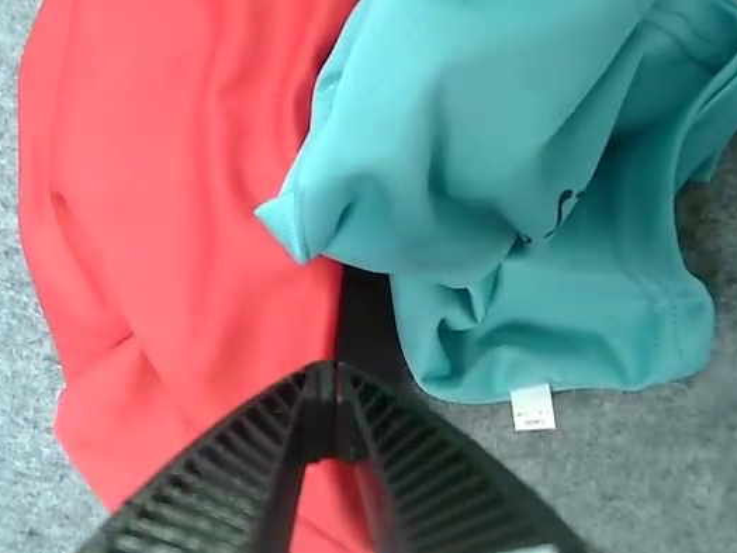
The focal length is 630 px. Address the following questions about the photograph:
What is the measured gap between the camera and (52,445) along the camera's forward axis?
11.09 inches

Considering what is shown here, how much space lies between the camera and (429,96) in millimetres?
119

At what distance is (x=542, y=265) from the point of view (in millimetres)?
205

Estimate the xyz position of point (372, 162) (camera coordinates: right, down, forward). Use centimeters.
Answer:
(0.1, -2.2, 12.3)

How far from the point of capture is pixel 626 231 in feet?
0.577

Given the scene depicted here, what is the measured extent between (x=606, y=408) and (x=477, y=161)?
0.448 feet

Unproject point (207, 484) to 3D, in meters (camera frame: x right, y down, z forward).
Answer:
(-0.024, 0.031, 0.094)

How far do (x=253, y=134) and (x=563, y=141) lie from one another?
0.293ft

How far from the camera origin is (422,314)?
0.208 metres

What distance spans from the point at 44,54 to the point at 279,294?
0.137 m

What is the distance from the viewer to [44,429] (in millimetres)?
281

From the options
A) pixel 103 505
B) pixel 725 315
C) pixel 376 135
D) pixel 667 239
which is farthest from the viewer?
pixel 103 505

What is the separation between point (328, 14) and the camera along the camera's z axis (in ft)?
0.593

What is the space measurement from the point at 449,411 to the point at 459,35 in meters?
0.157

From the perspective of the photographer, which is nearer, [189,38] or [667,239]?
[667,239]

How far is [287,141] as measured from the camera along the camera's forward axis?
184 millimetres

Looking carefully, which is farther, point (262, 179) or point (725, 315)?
point (725, 315)

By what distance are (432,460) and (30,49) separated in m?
0.227

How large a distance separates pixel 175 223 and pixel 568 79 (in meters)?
0.122

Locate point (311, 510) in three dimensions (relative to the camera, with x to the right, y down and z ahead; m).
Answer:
(-0.018, 0.073, 0.199)

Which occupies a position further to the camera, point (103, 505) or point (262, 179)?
point (103, 505)

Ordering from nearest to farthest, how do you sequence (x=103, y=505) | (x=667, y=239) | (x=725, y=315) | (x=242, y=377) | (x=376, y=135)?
(x=376, y=135)
(x=667, y=239)
(x=242, y=377)
(x=725, y=315)
(x=103, y=505)

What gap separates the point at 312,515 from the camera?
0.657ft
